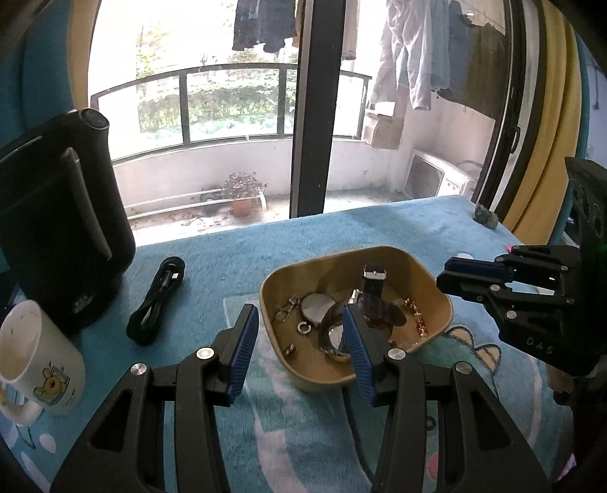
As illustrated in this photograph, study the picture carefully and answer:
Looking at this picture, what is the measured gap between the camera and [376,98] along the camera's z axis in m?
1.170

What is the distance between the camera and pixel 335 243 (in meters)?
0.322

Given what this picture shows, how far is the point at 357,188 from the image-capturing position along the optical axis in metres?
2.091

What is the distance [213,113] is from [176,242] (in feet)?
4.965

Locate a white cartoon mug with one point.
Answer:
(38,357)

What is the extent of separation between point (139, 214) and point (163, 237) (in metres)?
0.382

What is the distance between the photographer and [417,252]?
310mm

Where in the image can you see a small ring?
[302, 327]

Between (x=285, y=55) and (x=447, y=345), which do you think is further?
(x=285, y=55)

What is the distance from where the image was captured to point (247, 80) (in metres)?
1.311

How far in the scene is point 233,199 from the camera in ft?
5.130

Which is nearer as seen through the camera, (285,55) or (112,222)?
(112,222)

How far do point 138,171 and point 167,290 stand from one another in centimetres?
165.1

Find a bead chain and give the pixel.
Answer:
(417, 322)

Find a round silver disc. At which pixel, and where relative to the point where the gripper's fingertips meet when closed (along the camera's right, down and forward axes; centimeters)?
[317,308], offset (1.7, 2.3, 8.8)

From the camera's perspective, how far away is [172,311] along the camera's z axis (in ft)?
0.705

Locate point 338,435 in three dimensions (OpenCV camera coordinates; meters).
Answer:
(0.029, 0.144, 0.135)

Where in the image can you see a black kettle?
(57, 243)

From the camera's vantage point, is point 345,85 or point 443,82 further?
point 345,85

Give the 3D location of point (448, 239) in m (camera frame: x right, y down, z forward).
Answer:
(0.250, -0.015, 0.338)

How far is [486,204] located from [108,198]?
1.143 metres

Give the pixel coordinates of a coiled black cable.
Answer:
(158,300)

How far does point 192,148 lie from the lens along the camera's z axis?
56.24 inches
